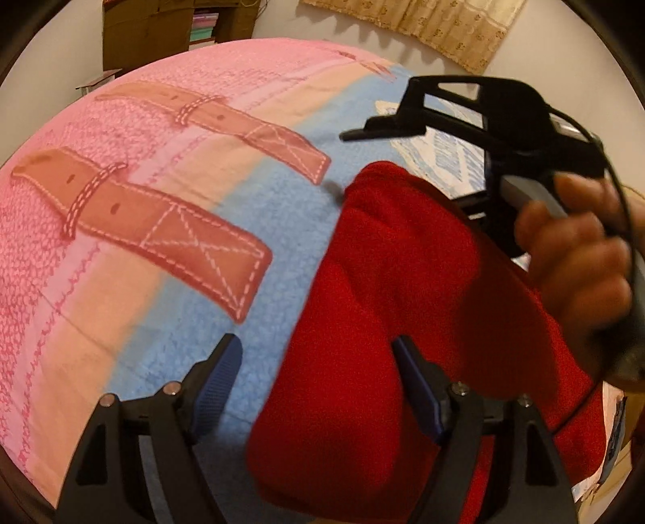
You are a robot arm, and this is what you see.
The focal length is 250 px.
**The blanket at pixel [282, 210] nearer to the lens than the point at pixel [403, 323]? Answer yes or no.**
No.

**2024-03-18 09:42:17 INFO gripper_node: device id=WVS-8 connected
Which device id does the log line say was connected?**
The log line says the device id is WVS-8.

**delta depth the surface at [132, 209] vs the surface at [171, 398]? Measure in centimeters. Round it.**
5 cm.

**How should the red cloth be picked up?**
Pinch a loose edge or fold of the fabric gently and lift it slowly so it doesn't snag.

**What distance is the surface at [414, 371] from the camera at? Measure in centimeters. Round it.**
9 cm.

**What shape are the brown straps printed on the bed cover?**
Long bands with pointed ends

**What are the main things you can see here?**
Red cloth, bed with printed cover, grippers, a hand, curtain

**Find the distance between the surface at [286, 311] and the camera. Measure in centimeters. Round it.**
13 cm.

